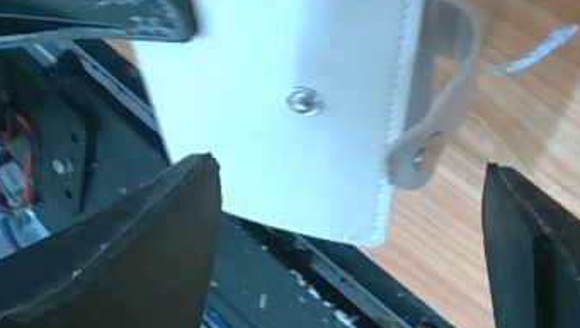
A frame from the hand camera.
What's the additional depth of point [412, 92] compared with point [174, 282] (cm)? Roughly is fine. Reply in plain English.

About 5 cm.

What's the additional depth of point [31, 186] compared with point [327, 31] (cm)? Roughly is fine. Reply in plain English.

About 31 cm.

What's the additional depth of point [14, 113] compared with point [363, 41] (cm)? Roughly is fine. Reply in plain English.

About 30 cm.

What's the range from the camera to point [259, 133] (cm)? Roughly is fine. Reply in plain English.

19 cm, roughly.

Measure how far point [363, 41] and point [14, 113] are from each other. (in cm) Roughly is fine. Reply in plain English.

Estimated: 35 cm.

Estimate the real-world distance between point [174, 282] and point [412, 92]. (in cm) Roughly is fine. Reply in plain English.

Around 7 cm.

